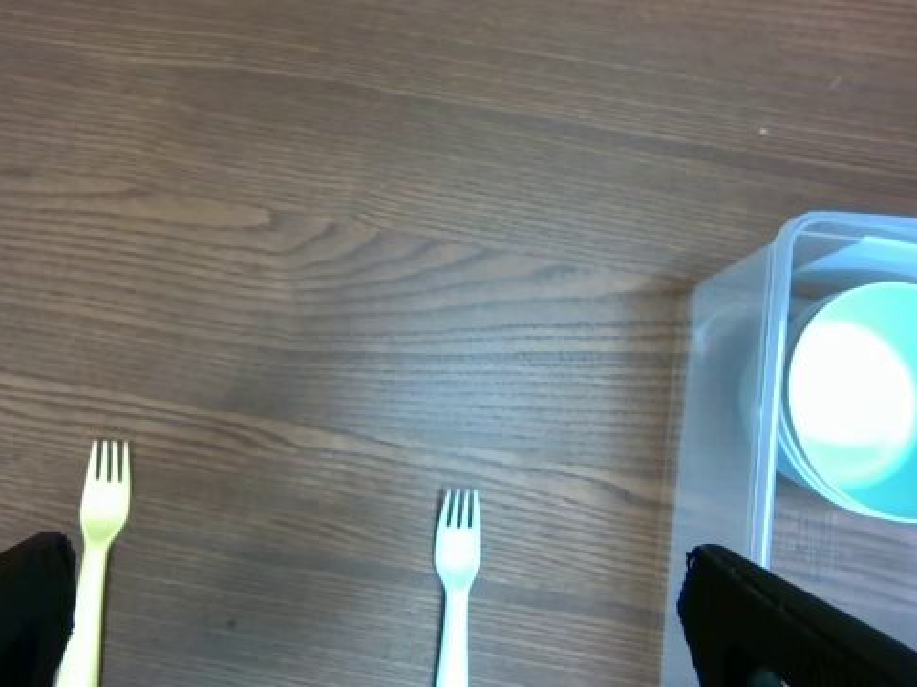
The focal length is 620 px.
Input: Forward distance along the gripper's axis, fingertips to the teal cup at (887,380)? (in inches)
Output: Roughly 9.3 inches.
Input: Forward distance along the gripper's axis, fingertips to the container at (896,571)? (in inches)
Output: Roughly 7.7 inches.
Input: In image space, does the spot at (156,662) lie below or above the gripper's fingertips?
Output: The spot at (156,662) appears below the gripper's fingertips in the frame.
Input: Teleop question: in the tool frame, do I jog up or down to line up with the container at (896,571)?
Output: Shift down.
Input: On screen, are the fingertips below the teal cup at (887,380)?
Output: Yes.
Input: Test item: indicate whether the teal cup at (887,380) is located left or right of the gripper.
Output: Right.
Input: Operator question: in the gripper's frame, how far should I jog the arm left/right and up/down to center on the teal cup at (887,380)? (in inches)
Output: The gripper should go 11.3 inches to the right and 3.9 inches down.
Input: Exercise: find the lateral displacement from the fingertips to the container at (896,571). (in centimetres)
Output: About 30.3 centimetres to the right, I think.
